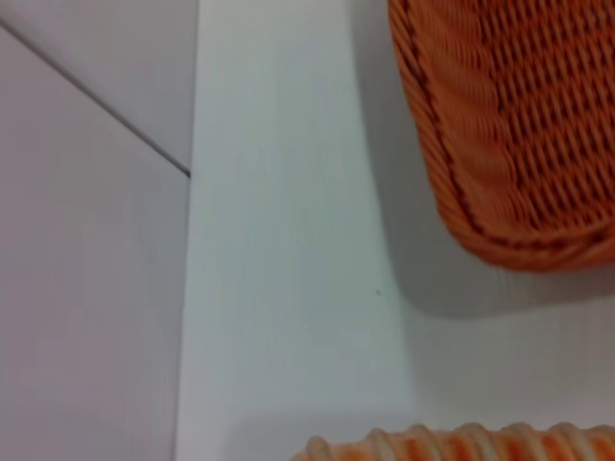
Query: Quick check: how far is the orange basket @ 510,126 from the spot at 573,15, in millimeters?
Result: 71
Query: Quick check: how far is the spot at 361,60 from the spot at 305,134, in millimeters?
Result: 60
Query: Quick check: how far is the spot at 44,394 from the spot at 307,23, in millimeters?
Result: 284
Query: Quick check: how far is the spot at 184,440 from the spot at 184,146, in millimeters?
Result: 187
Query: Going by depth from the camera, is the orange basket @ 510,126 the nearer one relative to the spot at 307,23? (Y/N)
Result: Y
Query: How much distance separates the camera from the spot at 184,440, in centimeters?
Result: 34.3
